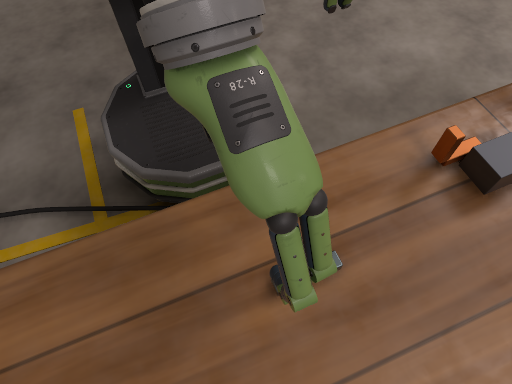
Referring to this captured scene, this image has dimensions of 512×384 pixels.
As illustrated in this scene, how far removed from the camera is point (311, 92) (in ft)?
5.64

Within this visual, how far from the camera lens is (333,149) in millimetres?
495

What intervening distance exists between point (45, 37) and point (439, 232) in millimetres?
2283

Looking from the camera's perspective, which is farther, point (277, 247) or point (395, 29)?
point (395, 29)

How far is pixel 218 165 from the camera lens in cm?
121.0

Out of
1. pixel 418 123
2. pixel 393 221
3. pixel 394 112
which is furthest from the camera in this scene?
pixel 394 112

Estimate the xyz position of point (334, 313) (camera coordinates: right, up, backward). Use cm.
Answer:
(8.4, -13.0, -38.5)

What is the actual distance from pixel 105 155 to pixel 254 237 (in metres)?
1.33

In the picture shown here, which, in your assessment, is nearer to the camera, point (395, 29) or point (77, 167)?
point (77, 167)

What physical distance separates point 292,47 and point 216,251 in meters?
1.70

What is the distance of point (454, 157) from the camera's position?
0.47 metres

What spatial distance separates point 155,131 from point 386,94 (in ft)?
3.56

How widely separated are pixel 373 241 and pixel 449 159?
0.15m

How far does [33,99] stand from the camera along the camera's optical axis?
5.760 ft

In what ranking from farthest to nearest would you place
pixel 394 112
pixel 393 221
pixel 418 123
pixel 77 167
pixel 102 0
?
pixel 102 0
pixel 394 112
pixel 77 167
pixel 418 123
pixel 393 221

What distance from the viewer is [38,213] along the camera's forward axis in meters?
1.43

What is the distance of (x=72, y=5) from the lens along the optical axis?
2.14 metres

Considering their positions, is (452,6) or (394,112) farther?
(452,6)

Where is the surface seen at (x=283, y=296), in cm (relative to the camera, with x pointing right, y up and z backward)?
(1.9, -7.2, -24.7)

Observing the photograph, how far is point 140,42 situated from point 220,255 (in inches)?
40.05

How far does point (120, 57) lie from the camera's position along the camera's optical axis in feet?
6.21

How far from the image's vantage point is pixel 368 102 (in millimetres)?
1676

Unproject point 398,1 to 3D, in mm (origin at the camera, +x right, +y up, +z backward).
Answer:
(817, 1092, -2061)
